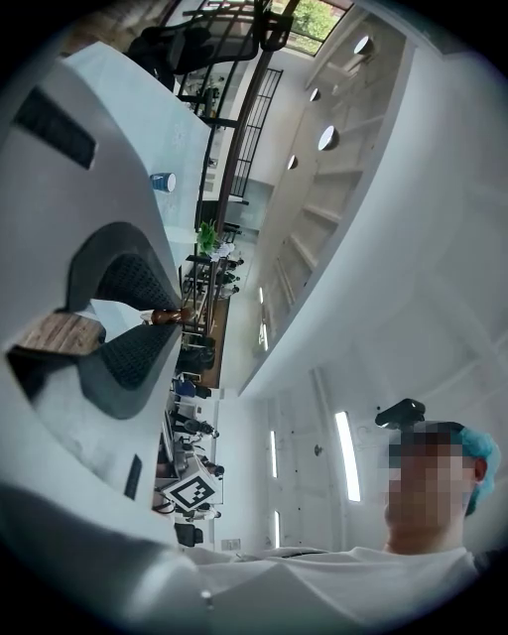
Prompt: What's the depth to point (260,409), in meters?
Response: 5.11 m

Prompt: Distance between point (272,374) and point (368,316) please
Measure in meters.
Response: 2.56 m

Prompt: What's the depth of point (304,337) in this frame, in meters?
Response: 2.55 m

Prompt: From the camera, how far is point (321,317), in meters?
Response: 2.20 m

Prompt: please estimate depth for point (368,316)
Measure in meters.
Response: 2.18 m

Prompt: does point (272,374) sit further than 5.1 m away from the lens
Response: no

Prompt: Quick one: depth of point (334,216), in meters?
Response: 3.60 m

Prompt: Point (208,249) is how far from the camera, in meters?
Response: 0.69 m

